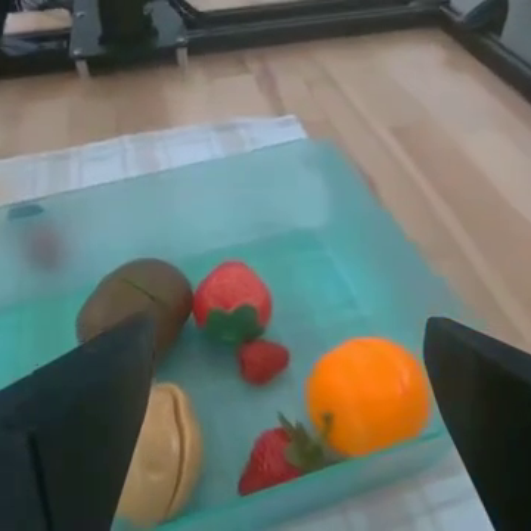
Would shifting the brown kiwi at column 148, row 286 to the right, in the camera's view, reduce its clearance from the strawberry at column 261, row 354? yes
Two claims: the brown kiwi is to the left of the strawberry at column 261, row 354, or the brown kiwi is to the right of the strawberry at column 261, row 354, from the camera's view. Which direction appears in the false claim: right or left? right
